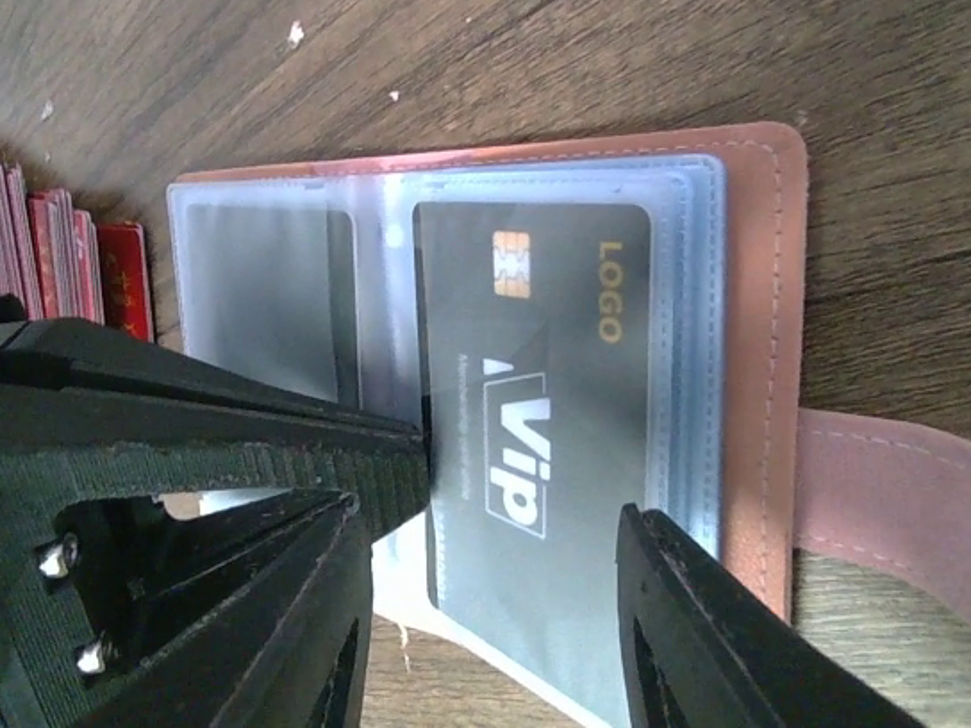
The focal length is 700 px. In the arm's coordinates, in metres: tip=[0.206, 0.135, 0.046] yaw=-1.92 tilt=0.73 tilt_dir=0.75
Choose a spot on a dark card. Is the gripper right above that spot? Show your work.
Dark card: pixel (531, 289)
Where the gripper would land: (590, 491)
Error right in the image ~ -0.012 m
Error up in the image ~ 0.033 m
Image right, in the arm's axes = (cos(yaw), sin(yaw)) = (cos(-1.92), sin(-1.92)) = (-0.342, -0.940)
Image up, in the arm's axes = (-sin(yaw), cos(yaw)) = (0.940, -0.342)
Move = error right * image right + error up * image up = -0.012 * (-0.342, -0.940) + 0.033 * (0.940, -0.342) = (0.035, 0.000) m
New position = tip + move = (0.206, 0.135) + (0.035, 0.000) = (0.241, 0.135) m
Distance to move = sqrt(0.035**2 + 0.000**2) = 0.035 m
Lined up (within 0.02 m)? 0.035 >= 0.02, so no
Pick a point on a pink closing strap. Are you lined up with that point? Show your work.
Pink closing strap: pixel (904, 500)
Where the gripper would land: (590, 491)
Error right in the image ~ 0.044 m
Error up in the image ~ 0.008 m
Image right, in the arm's axes = (cos(yaw), sin(yaw)) = (cos(-1.92), sin(-1.92)) = (-0.342, -0.940)
Image up, in the arm's axes = (-sin(yaw), cos(yaw)) = (0.940, -0.342)
Move = error right * image right + error up * image up = 0.044 * (-0.342, -0.940) + 0.008 * (0.940, -0.342) = (-0.008, -0.044) m
New position = tip + move = (0.206, 0.135) + (-0.008, -0.044) = (0.198, 0.091) m
Distance to move = sqrt((-0.008)**2 + (-0.044)**2) = 0.045 m
Lined up (within 0.02 m)? 0.045 >= 0.02, so no
